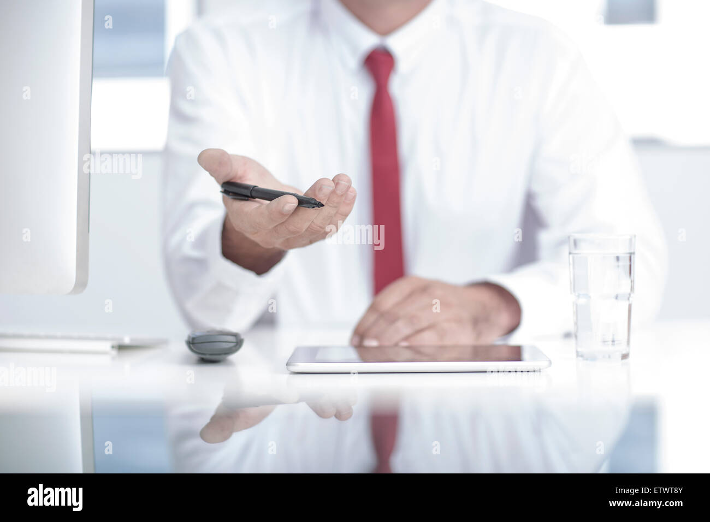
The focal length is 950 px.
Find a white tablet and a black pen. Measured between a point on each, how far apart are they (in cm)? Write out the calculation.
White tablet: at (416, 359), depth ≈ 85.8 cm
Black pen: at (263, 194), depth ≈ 90.2 cm
Difference across the image ≈ 20.8 cm
Depth difference = 90.2 - 85.8 = 4.4 cm
Total distance = √(difference across the image² + depth difference²) = √(20.8² + 4.4²) = 21.3 cm
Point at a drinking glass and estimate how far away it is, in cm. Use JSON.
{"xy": [602, 293], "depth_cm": 89.9}
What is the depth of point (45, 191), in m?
0.88
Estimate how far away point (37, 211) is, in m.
0.87
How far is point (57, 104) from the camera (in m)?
0.87
